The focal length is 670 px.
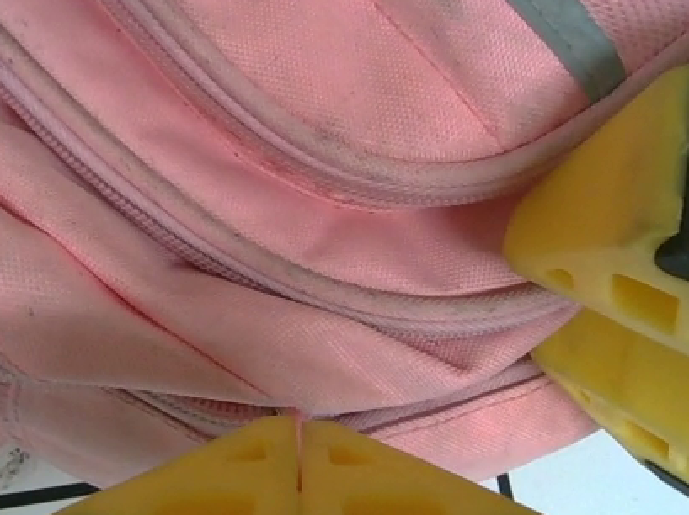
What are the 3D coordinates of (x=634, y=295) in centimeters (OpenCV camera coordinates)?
(4.2, 0.5, 10.2)

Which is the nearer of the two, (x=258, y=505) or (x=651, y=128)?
(x=258, y=505)

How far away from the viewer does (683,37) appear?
0.128 m

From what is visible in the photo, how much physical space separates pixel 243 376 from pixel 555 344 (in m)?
0.068

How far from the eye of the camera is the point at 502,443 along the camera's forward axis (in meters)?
0.157

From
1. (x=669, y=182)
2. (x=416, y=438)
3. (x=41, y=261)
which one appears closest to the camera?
(x=669, y=182)

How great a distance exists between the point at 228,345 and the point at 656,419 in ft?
0.273

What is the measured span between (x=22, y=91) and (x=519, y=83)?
0.091 metres

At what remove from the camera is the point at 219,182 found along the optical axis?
120 mm

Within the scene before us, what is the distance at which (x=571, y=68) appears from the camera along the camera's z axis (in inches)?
4.77

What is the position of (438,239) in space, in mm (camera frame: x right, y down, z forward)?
(18, -4, 130)

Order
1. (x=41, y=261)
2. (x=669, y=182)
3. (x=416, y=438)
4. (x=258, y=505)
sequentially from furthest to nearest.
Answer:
(x=416, y=438) > (x=41, y=261) > (x=669, y=182) > (x=258, y=505)

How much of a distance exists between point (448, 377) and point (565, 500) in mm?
105

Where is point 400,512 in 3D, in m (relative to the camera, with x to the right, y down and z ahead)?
(0.006, 0.028, 0.075)

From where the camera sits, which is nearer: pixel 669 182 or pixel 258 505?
pixel 258 505

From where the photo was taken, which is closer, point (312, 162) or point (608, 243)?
point (608, 243)

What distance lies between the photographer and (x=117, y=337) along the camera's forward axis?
12.1 centimetres

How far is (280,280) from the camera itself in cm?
12.3

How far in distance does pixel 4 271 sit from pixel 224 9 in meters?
0.061

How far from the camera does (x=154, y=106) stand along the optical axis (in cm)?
12.0

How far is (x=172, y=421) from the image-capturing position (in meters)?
0.134

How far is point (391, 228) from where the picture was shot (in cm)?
12.9

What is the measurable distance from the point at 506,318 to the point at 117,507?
8.7 cm
